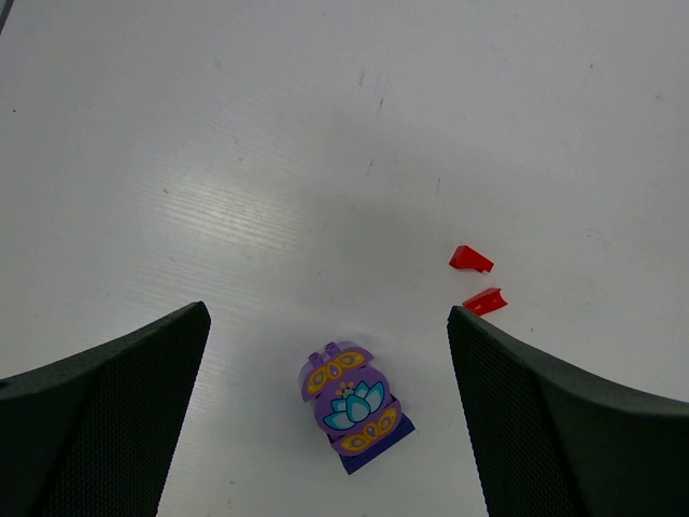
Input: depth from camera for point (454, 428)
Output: About 37 cm
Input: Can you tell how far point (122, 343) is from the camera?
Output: About 11 cm
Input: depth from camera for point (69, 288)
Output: About 32 cm
